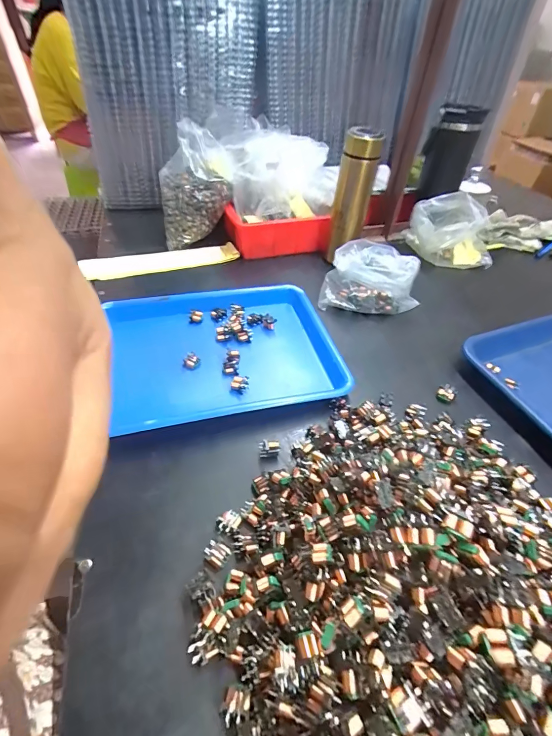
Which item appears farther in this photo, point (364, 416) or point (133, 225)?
point (133, 225)

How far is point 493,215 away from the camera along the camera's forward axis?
0.794m

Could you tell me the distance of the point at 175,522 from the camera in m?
0.354

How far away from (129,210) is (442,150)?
2.296 feet

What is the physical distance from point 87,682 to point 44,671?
0.194 ft

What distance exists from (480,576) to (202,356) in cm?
39.1

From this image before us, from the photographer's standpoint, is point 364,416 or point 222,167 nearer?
point 364,416

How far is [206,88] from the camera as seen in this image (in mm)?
732

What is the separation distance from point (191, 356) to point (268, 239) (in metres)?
0.315

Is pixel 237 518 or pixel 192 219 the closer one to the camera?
pixel 237 518

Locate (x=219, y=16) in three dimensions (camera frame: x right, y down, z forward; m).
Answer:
(-0.105, -0.661, 0.663)

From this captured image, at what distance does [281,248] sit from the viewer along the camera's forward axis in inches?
27.73

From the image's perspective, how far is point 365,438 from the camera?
364 millimetres

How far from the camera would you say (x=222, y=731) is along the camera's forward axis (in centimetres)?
25.4

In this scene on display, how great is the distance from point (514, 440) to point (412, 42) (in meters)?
0.887

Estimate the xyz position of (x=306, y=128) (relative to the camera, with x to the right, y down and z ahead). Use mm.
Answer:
(70, -556, 817)

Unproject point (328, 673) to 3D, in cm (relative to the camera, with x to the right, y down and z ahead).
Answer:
(3.5, 20.4, 23.6)

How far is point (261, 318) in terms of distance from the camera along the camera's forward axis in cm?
55.4

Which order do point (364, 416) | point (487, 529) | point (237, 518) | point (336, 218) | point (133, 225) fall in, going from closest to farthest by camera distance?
point (487, 529)
point (237, 518)
point (364, 416)
point (336, 218)
point (133, 225)

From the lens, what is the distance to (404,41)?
0.784 m

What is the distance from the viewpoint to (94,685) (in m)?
0.265

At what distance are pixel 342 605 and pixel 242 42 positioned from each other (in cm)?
90.5

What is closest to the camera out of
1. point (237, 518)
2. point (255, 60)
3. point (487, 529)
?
point (487, 529)
